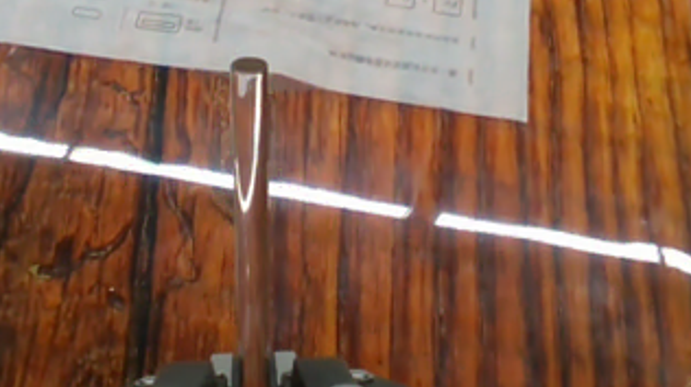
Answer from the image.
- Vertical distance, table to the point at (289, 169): 0.0 inches
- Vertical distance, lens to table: 16.9 inches
